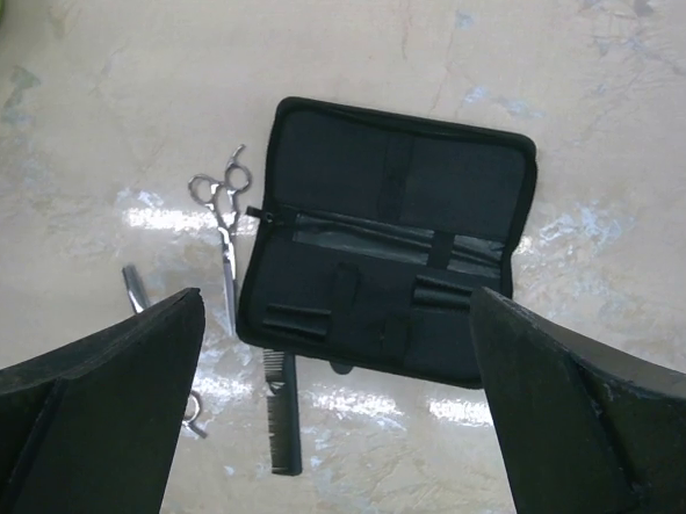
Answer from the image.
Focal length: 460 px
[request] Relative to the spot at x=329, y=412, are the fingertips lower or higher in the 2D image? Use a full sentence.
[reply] In the 2D image, the fingertips appear higher than the spot at x=329, y=412.
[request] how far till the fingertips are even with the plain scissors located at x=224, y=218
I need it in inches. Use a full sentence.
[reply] The forward offset of the plain scissors located at x=224, y=218 from the gripper's fingertips along the approach axis is 7.8 in.
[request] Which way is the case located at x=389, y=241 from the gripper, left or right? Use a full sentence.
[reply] Horizontally, the case located at x=389, y=241 is offset from the gripper to the right.
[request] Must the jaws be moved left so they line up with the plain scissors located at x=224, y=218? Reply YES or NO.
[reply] YES
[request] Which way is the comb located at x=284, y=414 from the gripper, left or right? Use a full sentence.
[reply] Horizontally, the comb located at x=284, y=414 is offset from the gripper to the left.
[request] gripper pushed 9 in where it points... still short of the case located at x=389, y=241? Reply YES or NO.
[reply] NO
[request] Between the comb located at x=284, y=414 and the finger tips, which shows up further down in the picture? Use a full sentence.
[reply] The comb located at x=284, y=414 is further down in the picture.
